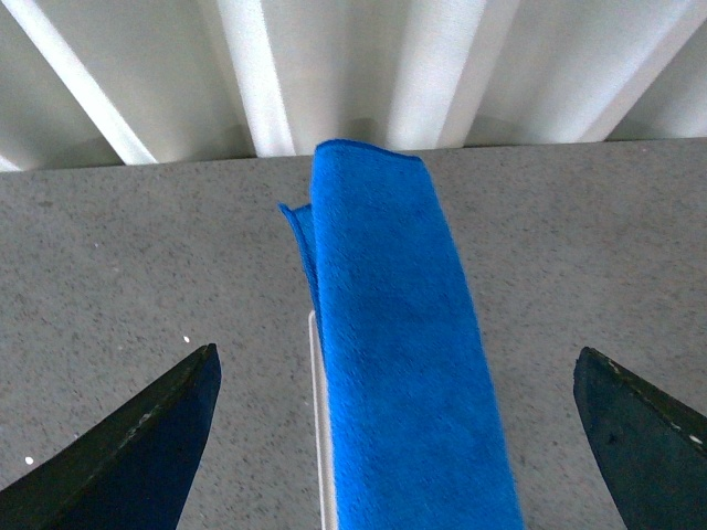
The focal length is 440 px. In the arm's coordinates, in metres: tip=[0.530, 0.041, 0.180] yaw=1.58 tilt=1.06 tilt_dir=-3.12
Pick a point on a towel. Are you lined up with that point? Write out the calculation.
Towel: at (421, 458)
Where the gripper would land if lowered straight down: (375, 446)
Gap right in the picture: about 0.021 m
Gap up in the picture: about -0.004 m
Picture right, in the arm's axes = (cos(yaw), sin(yaw)) = (cos(1.58), sin(1.58)) = (-0.009, 1.000)
Picture up, in the arm's axes = (-sin(yaw), cos(yaw)) = (-1.000, -0.009)
Move = gap right * picture right + gap up * picture up = 0.021 * (-0.009, 1.000) + (-0.004) * (-1.000, -0.009) = (0.004, 0.021) m
Goal = tip + move = (0.530, 0.041) + (0.004, 0.021) = (0.534, 0.062) m
Length of the move = sqrt(0.004^2 + 0.021^2) = 0.021 m
Lined up (within 0.02 m)? 0.021 >= 0.02, so no
